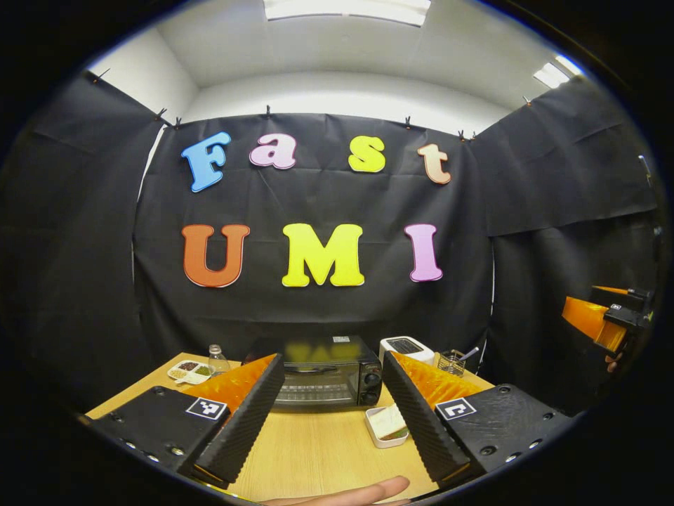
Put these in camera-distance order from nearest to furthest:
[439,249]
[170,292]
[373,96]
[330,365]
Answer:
[330,365] → [170,292] → [439,249] → [373,96]

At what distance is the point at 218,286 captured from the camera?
81.0cm

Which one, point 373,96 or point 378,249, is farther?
point 373,96

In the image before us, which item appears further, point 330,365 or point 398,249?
point 398,249

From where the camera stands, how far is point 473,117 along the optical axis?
1.145 m

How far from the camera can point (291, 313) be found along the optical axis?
2.782ft

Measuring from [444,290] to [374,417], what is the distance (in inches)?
28.51

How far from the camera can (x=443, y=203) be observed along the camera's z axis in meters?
0.954

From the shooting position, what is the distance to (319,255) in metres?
0.910

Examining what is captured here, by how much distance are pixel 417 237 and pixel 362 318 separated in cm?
45.1

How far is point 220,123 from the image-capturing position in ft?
2.981

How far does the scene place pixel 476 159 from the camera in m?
1.016

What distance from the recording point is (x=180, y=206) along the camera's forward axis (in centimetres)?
80.5

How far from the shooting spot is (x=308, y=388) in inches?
18.52

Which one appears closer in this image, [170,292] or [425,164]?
[170,292]

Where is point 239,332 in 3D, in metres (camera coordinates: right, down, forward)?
(-0.396, 0.359, 0.792)

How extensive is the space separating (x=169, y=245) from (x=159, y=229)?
105 mm

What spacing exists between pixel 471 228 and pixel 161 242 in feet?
4.693

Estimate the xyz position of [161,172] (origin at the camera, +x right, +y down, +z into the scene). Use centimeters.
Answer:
(-85.8, -45.2, 77.6)

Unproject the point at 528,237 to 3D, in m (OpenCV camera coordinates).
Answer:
(0.864, -0.084, 0.739)

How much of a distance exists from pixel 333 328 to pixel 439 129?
4.535 feet

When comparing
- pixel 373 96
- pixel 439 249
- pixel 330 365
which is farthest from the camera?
pixel 373 96

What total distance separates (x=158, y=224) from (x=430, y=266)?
1.225 meters
